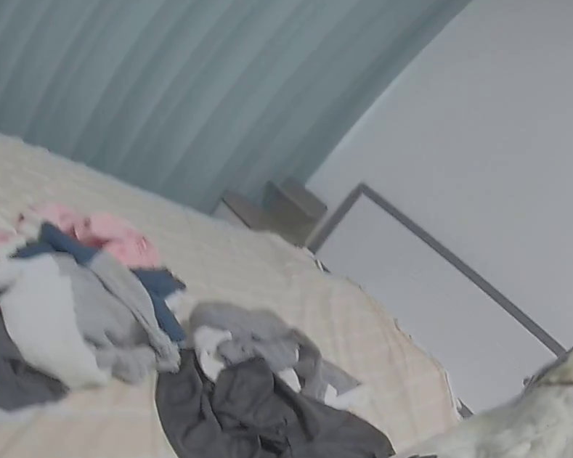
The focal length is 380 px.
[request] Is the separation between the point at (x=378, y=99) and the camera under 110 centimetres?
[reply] no
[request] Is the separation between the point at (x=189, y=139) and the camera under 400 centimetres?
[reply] yes
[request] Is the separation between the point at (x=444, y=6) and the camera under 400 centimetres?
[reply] yes
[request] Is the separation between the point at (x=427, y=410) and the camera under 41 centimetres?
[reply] no
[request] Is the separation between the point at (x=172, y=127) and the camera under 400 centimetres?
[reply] yes
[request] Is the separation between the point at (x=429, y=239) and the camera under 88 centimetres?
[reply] no
